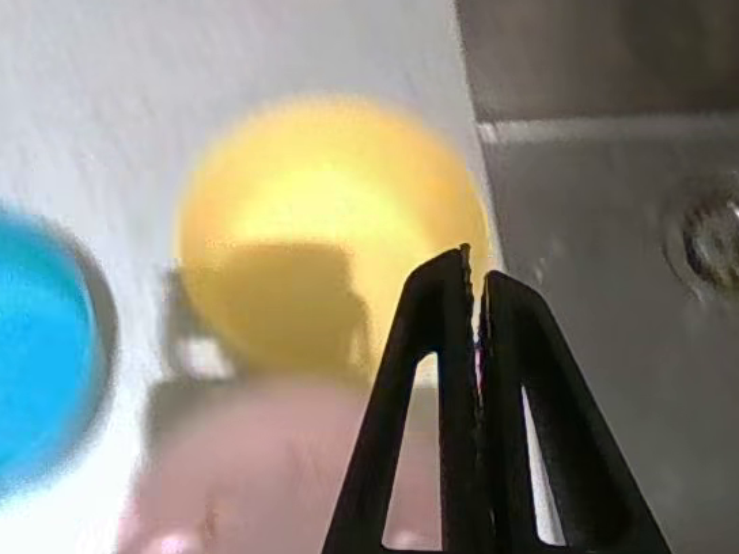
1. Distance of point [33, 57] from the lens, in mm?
Depth: 417mm.
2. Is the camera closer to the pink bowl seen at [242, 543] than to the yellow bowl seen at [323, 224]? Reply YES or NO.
YES
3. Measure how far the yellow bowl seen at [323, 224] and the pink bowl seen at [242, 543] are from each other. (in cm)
About 14.1cm apart.
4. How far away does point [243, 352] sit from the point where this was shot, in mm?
I'd estimate 370mm.
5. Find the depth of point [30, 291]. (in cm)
About 35.8cm from the camera.
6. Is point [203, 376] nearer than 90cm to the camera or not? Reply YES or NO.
YES
